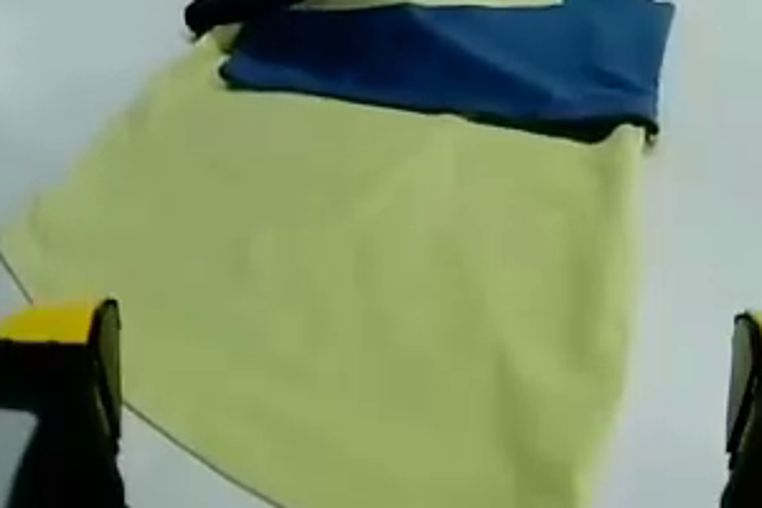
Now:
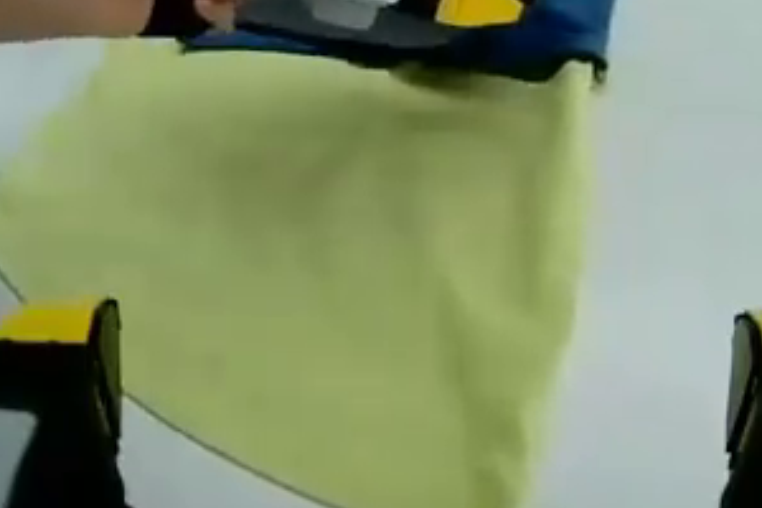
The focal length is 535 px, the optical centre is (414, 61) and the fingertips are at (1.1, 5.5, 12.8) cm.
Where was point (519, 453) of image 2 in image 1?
out of view
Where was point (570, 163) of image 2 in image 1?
[621, 227]
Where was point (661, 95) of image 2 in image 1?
[704, 155]
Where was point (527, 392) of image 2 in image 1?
[578, 454]
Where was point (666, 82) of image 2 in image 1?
[709, 141]
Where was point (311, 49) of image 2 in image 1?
[359, 96]
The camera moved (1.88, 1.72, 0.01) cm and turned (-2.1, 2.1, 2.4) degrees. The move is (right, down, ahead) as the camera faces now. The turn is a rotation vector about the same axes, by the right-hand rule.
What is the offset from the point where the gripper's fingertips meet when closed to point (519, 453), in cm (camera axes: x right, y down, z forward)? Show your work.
Match in image 1: out of view, so can't triangulate
Depth ~ 14.8 cm
Right of the camera ~ 3.7 cm
Down from the camera ~ 13.8 cm
From the fingertips = (right, down, depth) - fingertips = (3.7, 13.8, 14.8) - (1.1, 5.5, 12.8) = (2.6, 8.3, 2.0) cm
Between the fingers? no
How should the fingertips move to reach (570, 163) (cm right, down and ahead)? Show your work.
Match in image 1: (621, 227)
Lens distortion: too large to triangulate
Depth ~ 23.7 cm
Right of the camera ~ 7.2 cm
Down from the camera ~ 4.8 cm
From the fingertips = (right, down, depth) - fingertips = (7.2, 4.8, 23.7) - (1.1, 5.5, 12.8) = (6.1, -0.7, 10.9) cm
Between the fingers? no
